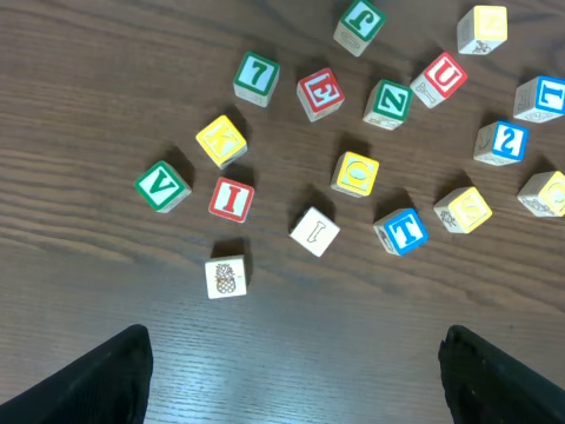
Scanning the picture right to left like Arabic text, which would you reach first, the cube at [164, 189] or the block at [462, 210]?
the block
If the block at [462, 210] were shoved straight toward the cube at [164, 189], which way would it slide in the camera's view, right or left?
left
